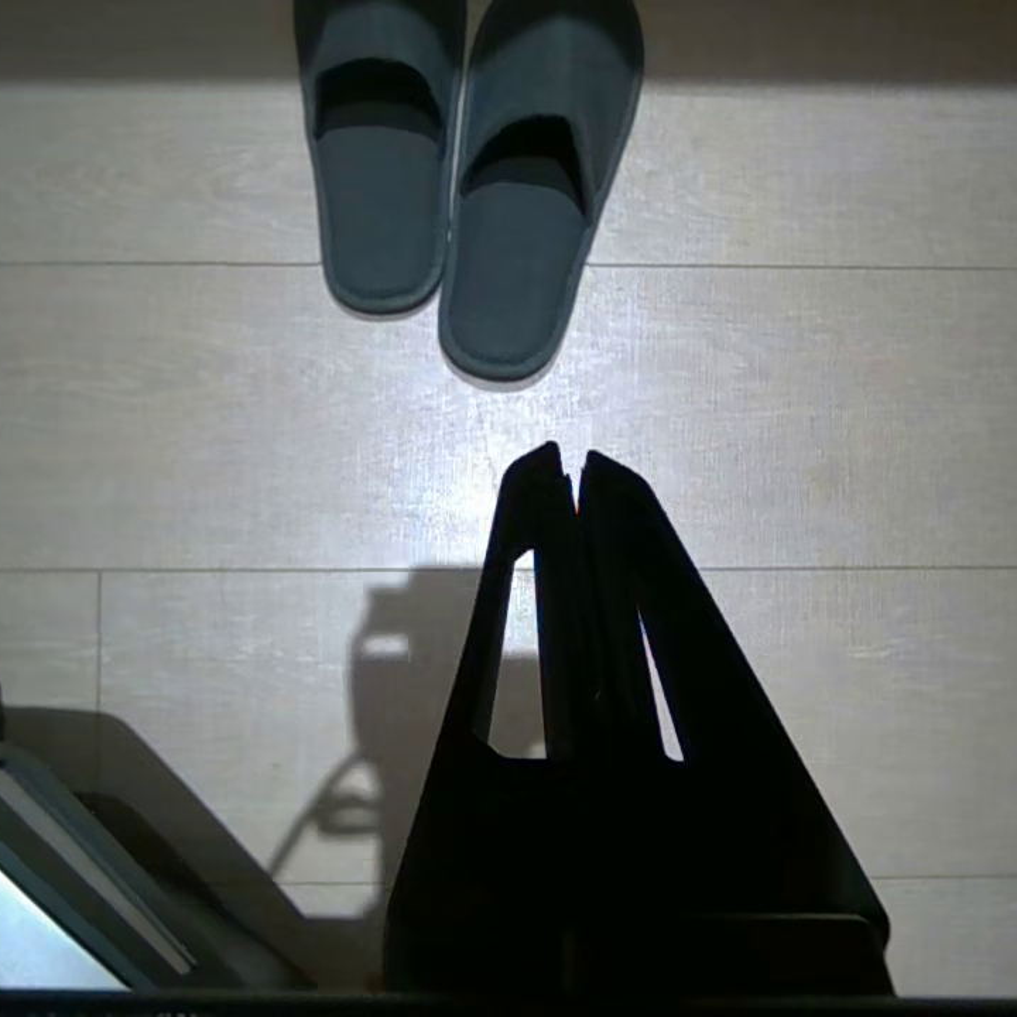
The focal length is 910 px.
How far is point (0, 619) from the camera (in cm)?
56.8
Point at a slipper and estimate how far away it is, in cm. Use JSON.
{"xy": [376, 44], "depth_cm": 51.9}
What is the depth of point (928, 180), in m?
0.59
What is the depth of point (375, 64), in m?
0.54
